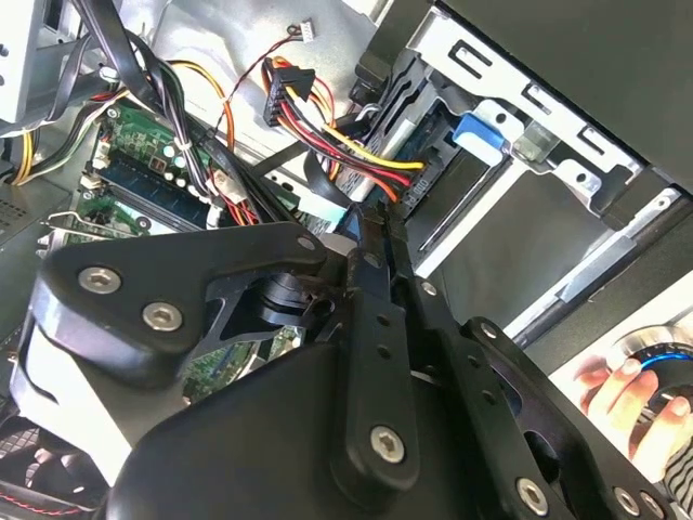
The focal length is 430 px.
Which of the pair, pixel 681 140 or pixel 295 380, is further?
pixel 681 140

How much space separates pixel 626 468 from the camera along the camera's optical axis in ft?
0.284

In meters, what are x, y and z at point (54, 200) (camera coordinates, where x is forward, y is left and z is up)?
(0.318, 0.216, 0.043)

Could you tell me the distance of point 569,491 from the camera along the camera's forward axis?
0.084m

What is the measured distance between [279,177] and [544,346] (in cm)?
21.6

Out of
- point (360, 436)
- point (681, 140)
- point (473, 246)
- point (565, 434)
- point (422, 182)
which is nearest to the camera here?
point (360, 436)

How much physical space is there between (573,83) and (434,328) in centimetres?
7.7

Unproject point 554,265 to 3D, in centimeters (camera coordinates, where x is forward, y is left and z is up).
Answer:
(19.0, -9.3, -0.3)

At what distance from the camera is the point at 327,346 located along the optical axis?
0.284 feet

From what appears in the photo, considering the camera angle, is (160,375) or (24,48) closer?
(160,375)

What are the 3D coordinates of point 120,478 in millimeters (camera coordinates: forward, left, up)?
(52, 27, -27)

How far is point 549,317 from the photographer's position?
0.162 meters

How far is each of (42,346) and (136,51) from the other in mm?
168

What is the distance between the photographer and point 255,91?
11.38 inches

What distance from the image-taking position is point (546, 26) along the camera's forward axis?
4.24 inches

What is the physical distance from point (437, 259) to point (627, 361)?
297mm

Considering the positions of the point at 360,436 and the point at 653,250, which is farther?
the point at 653,250

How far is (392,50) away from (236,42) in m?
0.194

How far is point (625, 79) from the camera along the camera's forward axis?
0.371 ft

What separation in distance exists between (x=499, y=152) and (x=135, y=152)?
0.259 meters

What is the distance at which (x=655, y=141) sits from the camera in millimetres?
121

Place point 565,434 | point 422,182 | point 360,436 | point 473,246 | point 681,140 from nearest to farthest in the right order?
point 360,436
point 565,434
point 681,140
point 422,182
point 473,246

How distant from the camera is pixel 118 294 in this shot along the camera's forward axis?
0.071 meters
